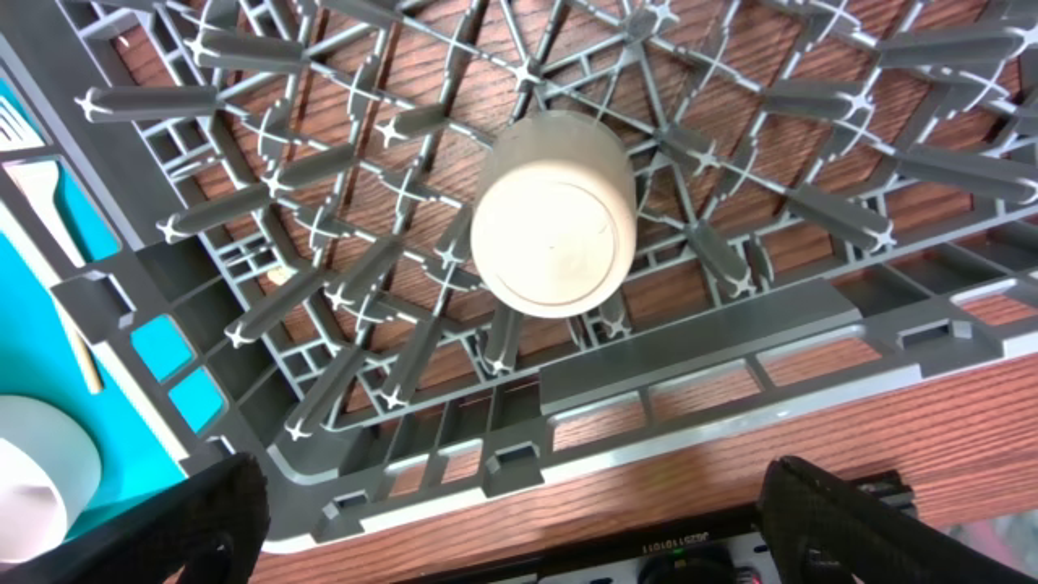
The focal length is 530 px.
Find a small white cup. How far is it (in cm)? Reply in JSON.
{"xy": [553, 221], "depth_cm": 17.4}
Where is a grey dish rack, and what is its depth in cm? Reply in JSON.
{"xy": [394, 463], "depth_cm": 28.8}
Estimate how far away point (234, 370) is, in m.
0.296
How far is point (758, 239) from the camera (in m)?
0.267
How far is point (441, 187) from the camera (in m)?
0.291
